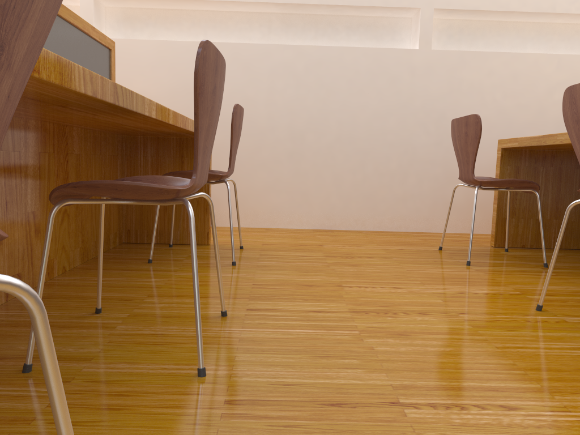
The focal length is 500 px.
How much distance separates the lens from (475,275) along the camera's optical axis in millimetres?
2089

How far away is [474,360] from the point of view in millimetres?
1166

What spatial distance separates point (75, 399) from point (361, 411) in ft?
1.72

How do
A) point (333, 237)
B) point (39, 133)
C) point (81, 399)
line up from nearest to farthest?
point (81, 399), point (39, 133), point (333, 237)

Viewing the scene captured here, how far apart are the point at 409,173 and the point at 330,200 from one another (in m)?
0.56

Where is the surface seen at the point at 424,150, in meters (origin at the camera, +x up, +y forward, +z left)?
(0.45, 3.36, -0.90)

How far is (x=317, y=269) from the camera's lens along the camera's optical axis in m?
2.11

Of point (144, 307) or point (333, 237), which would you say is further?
point (333, 237)

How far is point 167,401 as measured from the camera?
3.04ft

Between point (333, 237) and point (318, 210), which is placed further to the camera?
point (318, 210)

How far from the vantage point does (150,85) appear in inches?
129

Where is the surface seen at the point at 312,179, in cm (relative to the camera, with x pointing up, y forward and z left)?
(26, 337, -15)

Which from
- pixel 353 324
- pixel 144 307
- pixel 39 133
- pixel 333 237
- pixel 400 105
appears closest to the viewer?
pixel 353 324

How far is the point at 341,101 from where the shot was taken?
3317 mm

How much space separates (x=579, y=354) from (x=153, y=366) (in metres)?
1.01

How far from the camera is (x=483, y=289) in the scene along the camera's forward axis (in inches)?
72.8

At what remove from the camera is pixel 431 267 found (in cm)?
224

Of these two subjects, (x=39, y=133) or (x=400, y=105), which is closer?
(x=39, y=133)

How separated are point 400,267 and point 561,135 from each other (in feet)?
2.96

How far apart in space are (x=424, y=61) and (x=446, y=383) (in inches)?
106

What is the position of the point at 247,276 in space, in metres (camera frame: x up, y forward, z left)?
(-0.23, 1.95, 0.17)

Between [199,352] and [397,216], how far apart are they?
2557 millimetres

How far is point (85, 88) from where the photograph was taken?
0.93 m
